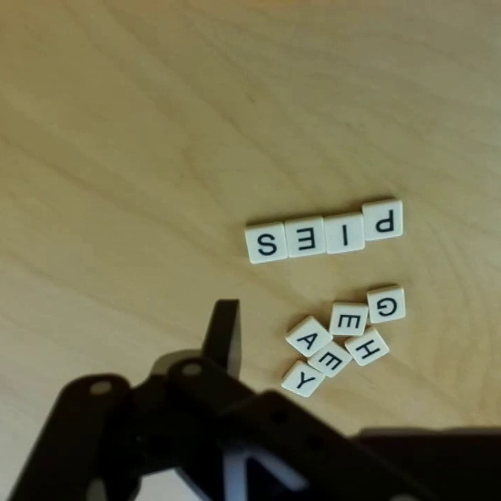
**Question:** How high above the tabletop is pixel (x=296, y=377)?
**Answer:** 0 mm

